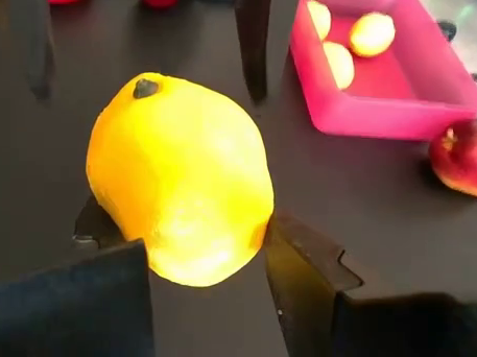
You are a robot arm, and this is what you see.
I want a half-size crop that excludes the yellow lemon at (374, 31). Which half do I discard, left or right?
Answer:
right
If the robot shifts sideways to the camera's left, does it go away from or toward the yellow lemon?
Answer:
away from
